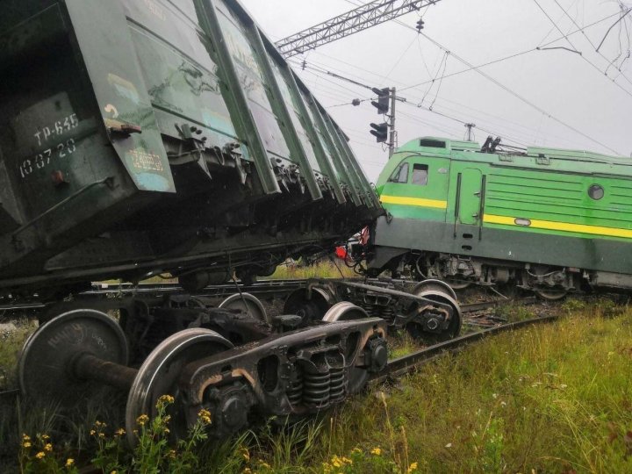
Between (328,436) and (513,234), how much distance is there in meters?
9.00

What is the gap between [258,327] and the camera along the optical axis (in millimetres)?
3277

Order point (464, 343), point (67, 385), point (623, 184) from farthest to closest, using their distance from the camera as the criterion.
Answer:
point (623, 184)
point (464, 343)
point (67, 385)

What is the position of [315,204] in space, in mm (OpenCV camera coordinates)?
(-5, -377, 5227)

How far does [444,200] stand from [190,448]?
30.6 ft

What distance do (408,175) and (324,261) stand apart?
22.2 feet

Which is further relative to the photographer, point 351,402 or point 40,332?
point 351,402

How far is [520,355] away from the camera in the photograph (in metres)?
4.82

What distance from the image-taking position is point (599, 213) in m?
10.6

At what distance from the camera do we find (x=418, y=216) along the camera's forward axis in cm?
1078

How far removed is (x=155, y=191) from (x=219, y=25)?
6.45 ft

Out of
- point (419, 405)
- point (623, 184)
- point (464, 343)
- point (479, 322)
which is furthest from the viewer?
point (623, 184)

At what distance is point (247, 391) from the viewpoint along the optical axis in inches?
100

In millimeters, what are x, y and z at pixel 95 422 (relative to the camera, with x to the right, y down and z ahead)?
(-1249, 1051, 2582)

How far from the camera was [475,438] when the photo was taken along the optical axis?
2609 mm

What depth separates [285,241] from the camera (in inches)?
216

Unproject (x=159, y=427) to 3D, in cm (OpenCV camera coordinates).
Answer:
(-72, 87, 209)

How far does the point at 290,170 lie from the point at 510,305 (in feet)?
24.3

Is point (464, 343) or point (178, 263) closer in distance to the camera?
point (178, 263)

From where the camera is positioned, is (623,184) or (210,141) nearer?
(210,141)

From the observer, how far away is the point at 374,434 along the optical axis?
2.99 meters

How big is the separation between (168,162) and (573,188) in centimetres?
1090

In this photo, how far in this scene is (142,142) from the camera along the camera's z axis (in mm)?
2051
